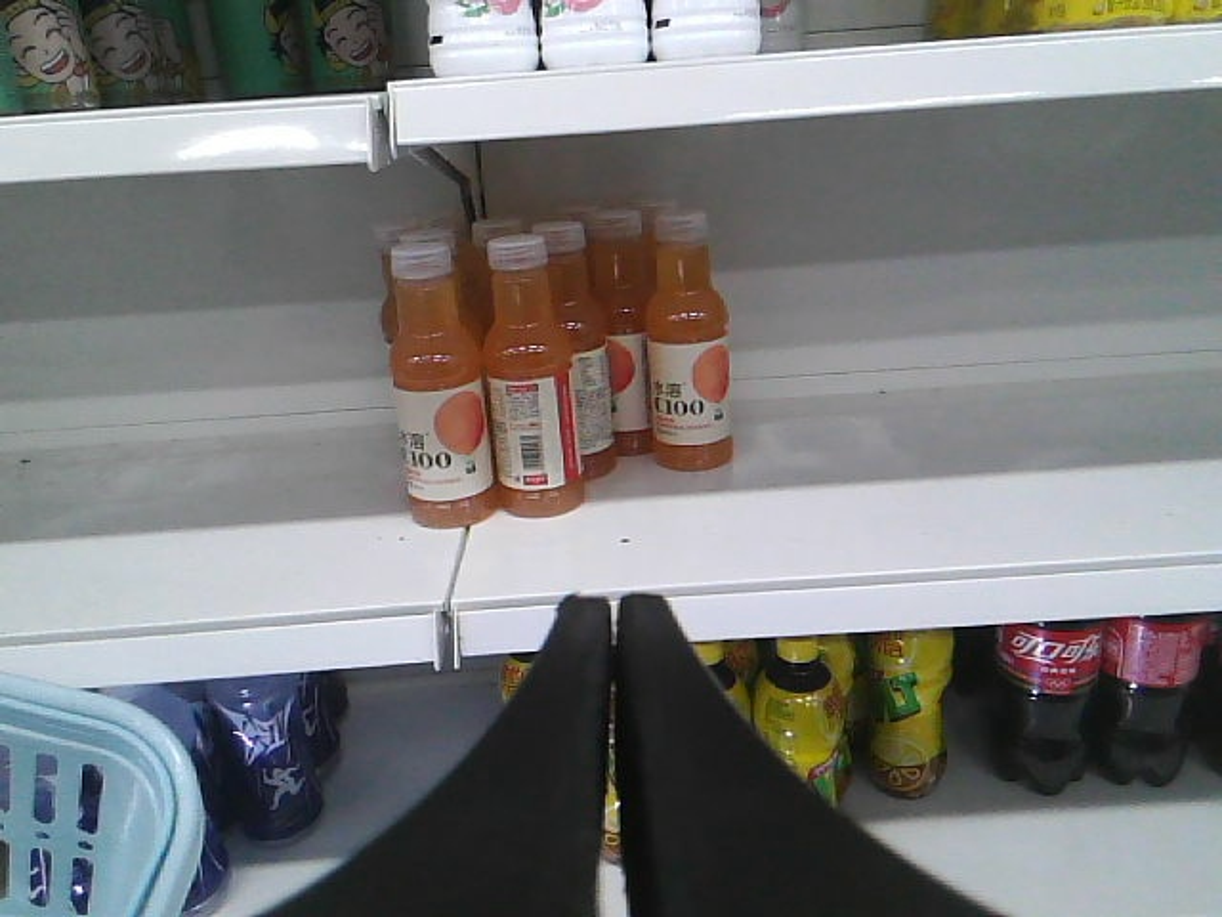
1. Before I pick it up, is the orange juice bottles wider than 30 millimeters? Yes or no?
Yes
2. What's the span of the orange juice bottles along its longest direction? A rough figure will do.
Approximately 200 millimeters
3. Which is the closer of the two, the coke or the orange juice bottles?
The orange juice bottles
